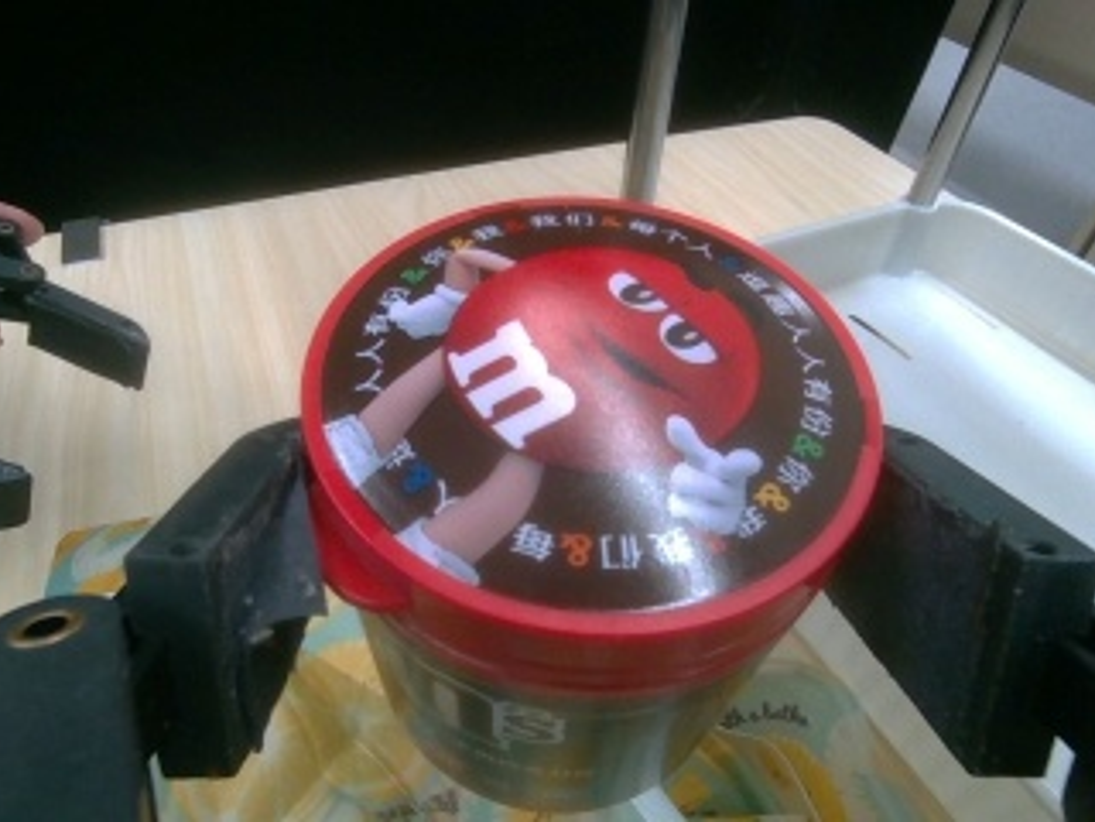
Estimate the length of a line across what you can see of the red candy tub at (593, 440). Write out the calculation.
Real size ≈ 6.4 cm
Edge pixels: (337, 303), (775, 643)
Size in pixels = √((775 - 337)² + (643 - 303)²) = 554 px
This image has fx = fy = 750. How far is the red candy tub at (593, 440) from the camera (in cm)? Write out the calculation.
Distance = focal length · real size / size in pixels = 750 · 6.4 / 554 = 8.7 cm
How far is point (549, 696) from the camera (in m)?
0.076
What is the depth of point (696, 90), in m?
1.174
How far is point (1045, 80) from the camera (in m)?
1.454
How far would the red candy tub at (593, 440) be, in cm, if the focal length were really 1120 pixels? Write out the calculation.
Distance = focal length · real size / size in pixels = 1120 · 6.4 / 554 = 12.9 cm
